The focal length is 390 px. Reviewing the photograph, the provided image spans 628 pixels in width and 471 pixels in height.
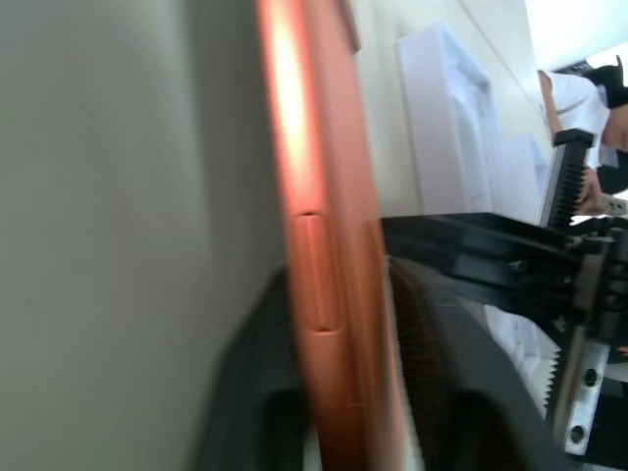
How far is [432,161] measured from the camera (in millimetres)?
183

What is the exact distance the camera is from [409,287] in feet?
0.26

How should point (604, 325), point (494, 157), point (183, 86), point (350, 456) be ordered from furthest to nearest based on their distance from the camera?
1. point (494, 157)
2. point (604, 325)
3. point (183, 86)
4. point (350, 456)

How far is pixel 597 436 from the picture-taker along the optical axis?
0.13 m

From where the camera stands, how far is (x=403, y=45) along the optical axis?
0.609ft

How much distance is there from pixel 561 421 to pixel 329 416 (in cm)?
10.6

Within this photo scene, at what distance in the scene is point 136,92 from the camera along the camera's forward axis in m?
0.08

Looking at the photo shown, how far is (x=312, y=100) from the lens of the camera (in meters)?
0.06

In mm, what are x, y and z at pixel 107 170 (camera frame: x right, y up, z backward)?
(-37, 12, -70)

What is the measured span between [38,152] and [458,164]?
163 millimetres

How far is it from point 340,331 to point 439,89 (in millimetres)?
154

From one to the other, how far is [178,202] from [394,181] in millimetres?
104

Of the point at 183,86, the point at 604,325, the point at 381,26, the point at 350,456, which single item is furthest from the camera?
the point at 381,26

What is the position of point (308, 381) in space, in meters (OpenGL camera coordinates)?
(-0.001, -0.023, -0.062)

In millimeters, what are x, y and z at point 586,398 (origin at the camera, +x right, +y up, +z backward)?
(90, -53, -126)

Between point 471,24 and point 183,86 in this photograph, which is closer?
point 183,86

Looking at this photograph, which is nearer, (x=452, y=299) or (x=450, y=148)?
(x=452, y=299)

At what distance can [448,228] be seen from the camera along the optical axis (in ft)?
0.41

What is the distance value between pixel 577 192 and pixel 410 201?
66mm

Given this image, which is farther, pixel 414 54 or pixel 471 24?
pixel 471 24

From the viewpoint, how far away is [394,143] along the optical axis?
0.17 m

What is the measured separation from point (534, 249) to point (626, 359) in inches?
1.91

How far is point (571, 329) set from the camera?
129 millimetres
